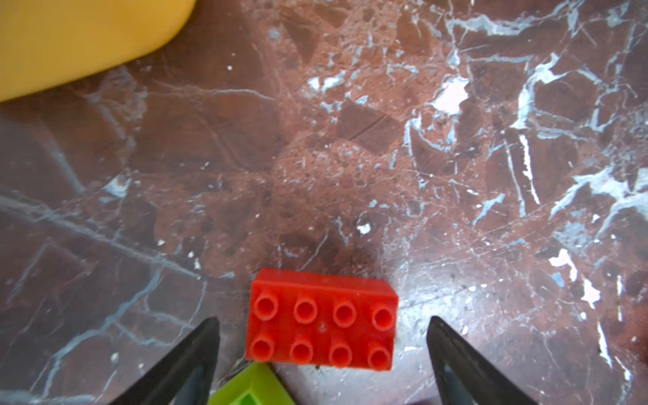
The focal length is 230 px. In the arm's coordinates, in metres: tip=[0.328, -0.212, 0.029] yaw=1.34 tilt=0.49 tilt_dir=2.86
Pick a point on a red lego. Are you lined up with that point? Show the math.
Red lego: pixel (320, 319)
Where the gripper would land: (320, 329)
Offset right in the image: about -0.001 m
Offset up in the image: about 0.003 m
Image right, in the arm's axes = (cos(yaw), sin(yaw)) = (cos(1.34), sin(1.34)) = (0.229, 0.973)
Image up, in the arm's axes = (-sin(yaw), cos(yaw)) = (-0.973, 0.229)
Move = offset right * image right + offset up * image up = -0.001 * (0.229, 0.973) + 0.003 * (-0.973, 0.229) = (-0.003, 0.000) m
Target = tip + move = (0.328, -0.212) + (-0.003, 0.000) = (0.325, -0.212) m
Length of the move = sqrt((-0.003)^2 + 0.000^2) = 0.003 m
Lined up (within 0.02 m)? 0.003 < 0.02, so yes
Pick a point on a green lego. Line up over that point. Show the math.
Green lego: pixel (255, 387)
Where the gripper would land: (320, 329)
Offset right in the image: about -0.028 m
Offset up in the image: about -0.023 m
Image right, in the arm's axes = (cos(yaw), sin(yaw)) = (cos(1.34), sin(1.34)) = (0.229, 0.973)
Image up, in the arm's axes = (-sin(yaw), cos(yaw)) = (-0.973, 0.229)
Move = offset right * image right + offset up * image up = -0.028 * (0.229, 0.973) + (-0.023) * (-0.973, 0.229) = (0.016, -0.033) m
Target = tip + move = (0.328, -0.212) + (0.016, -0.033) = (0.344, -0.245) m
Length of the move = sqrt(0.016^2 + (-0.033)^2) = 0.037 m
Lined up to begin with (within 0.02 m)? 0.037 >= 0.02, so no
